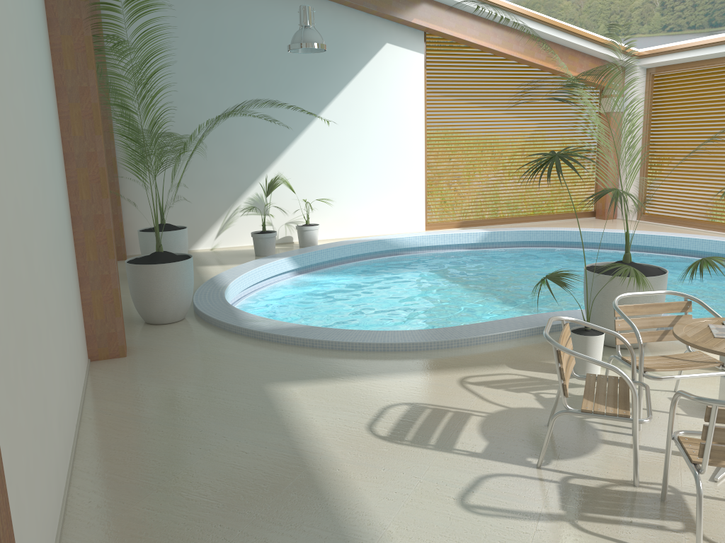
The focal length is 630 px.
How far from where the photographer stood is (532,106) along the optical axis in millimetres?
12894

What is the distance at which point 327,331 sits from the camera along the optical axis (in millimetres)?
5703

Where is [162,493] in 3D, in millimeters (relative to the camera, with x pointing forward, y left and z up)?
(3268, 1041, -1155)

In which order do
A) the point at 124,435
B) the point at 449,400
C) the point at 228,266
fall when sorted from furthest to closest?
the point at 228,266, the point at 449,400, the point at 124,435

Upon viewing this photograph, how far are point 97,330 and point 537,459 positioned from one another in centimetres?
370

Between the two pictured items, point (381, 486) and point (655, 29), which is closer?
point (381, 486)

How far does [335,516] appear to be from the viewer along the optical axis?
9.92 ft

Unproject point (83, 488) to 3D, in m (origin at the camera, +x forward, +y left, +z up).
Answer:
(3.33, 1.48, -1.15)

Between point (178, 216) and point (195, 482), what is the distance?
7.68m

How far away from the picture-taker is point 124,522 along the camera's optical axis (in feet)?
9.91

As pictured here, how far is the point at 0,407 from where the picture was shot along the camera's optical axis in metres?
2.08

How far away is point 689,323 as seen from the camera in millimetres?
3511

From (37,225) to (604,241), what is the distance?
9.83m

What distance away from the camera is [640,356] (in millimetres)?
3751

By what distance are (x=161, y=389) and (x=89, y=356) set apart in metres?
1.05

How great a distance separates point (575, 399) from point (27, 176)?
3.59 metres

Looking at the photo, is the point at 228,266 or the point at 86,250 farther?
the point at 228,266

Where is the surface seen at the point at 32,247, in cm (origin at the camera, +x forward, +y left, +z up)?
(306, 161, 12)

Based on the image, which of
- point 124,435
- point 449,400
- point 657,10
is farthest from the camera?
point 657,10

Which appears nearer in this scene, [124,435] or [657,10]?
[124,435]

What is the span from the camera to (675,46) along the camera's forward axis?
1129 centimetres

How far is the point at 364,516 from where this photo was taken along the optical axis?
302 centimetres

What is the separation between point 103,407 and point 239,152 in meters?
6.90
